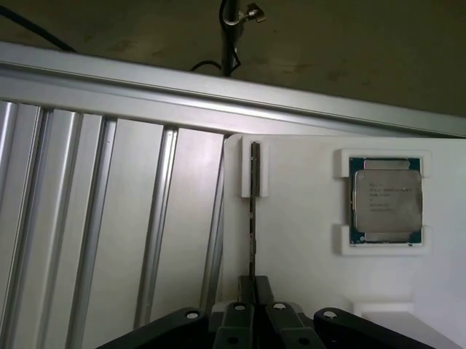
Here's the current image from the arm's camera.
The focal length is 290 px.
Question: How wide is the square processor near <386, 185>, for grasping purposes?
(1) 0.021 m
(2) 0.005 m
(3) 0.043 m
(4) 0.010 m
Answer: 3

